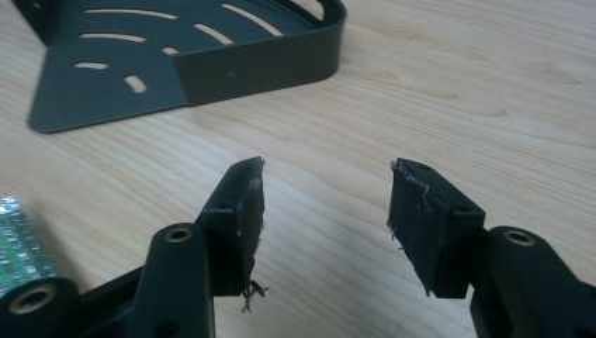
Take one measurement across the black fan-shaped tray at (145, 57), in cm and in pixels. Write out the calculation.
True span: about 22.2 cm
Opposite edges: (44, 66), (336, 66)
Span in pixels = 336 - 44 = 292 px
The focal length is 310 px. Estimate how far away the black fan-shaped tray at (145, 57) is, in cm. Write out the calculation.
Depth = focal length * true span / span in pixels = 310 * 22.2 / 292 = 23.6 cm
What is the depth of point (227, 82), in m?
0.202
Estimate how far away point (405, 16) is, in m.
0.284
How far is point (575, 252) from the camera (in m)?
0.155
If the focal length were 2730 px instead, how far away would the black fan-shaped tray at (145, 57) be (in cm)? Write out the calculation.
Depth = focal length * true span / span in pixels = 2730 * 22.2 / 292 = 207.6 cm
